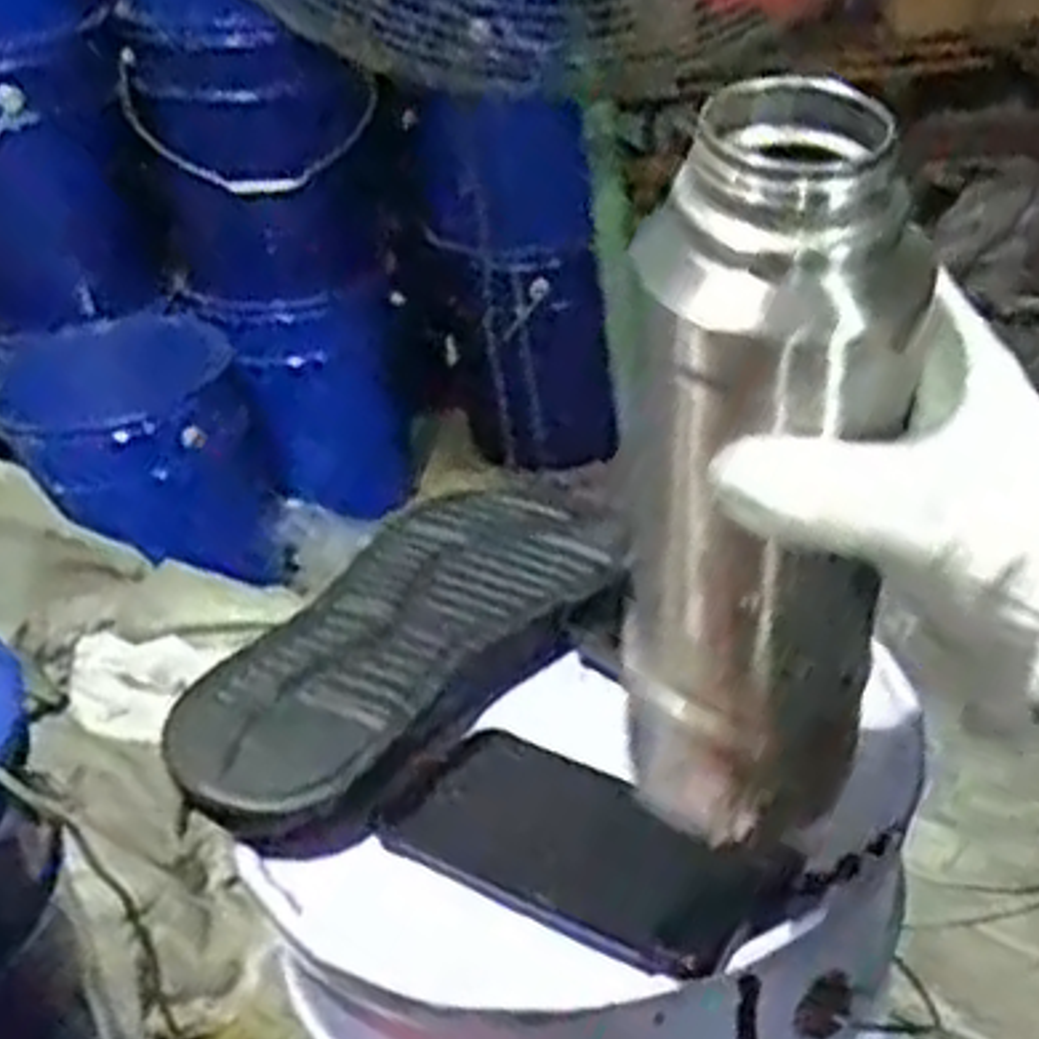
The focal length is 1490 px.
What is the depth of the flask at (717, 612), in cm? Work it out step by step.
Edges: (796, 74), (751, 843)
Physical size ≈ 23.3 cm
Apparent size = √((796 - 751)² + (843 - 74)²) = 770 px
Distance from the camera = focal length · physical size / apparent size = 1490 · 23.3 / 770 = 45.1 cm
